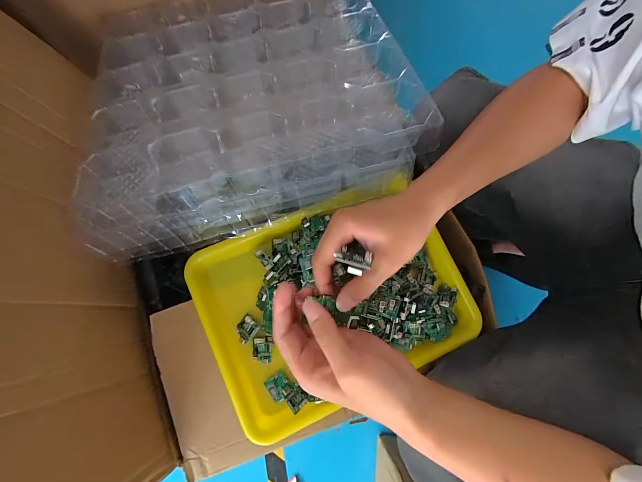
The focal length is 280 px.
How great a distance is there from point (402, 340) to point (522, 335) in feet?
0.495

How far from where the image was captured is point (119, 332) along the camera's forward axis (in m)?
0.349

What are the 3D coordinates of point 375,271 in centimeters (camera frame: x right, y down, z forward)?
(4.8, 2.7, 24.5)

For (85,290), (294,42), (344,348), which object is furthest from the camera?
(294,42)

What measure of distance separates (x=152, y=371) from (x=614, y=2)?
651mm

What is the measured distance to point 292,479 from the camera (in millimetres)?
626

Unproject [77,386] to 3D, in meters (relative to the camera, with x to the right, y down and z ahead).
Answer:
(-0.242, 0.144, 0.276)

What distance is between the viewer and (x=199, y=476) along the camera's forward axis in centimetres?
34.4

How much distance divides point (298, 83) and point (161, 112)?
18.5cm

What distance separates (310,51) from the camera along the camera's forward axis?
40.6cm

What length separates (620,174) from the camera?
37.2cm

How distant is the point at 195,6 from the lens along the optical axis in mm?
451

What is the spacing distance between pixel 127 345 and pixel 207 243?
163 mm

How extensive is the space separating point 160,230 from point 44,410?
18.8cm

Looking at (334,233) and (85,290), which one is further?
(85,290)

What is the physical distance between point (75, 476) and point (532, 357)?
0.478m

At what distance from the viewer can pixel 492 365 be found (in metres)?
0.323

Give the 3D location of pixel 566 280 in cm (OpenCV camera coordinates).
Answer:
(38.3, 6.1, 43.2)

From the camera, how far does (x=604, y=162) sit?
0.373 m

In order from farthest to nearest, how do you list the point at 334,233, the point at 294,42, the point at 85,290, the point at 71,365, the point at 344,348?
the point at 294,42
the point at 85,290
the point at 71,365
the point at 334,233
the point at 344,348

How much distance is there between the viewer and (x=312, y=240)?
1.201 feet

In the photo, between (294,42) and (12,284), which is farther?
(294,42)
